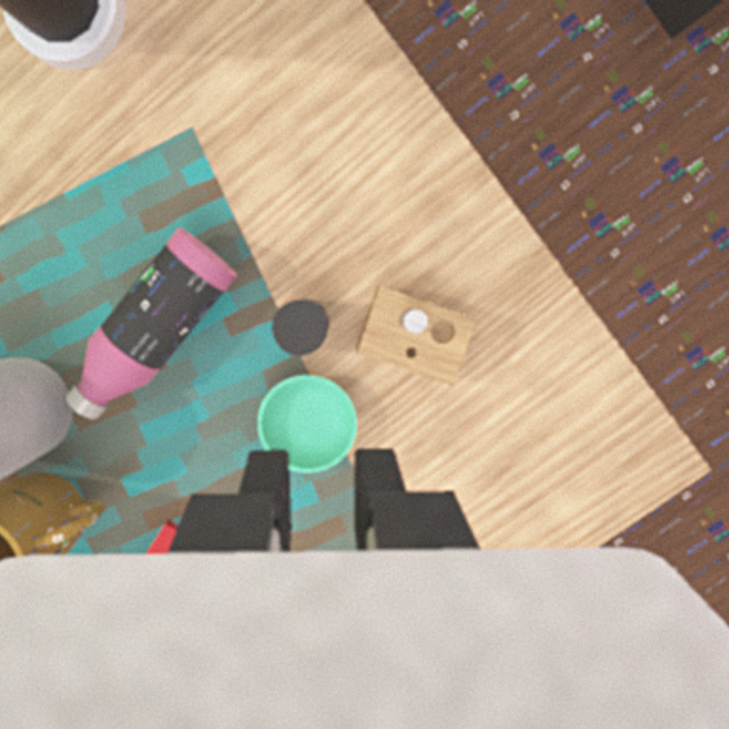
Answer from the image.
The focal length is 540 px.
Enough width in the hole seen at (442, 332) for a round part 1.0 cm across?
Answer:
yes
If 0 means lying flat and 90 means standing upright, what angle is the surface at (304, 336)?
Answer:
about 0°
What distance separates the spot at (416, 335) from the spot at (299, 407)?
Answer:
about 12.0 cm
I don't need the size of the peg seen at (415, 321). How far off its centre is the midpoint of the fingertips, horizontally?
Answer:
about 6.3 cm
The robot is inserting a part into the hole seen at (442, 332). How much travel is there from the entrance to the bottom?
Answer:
about 0.8 cm
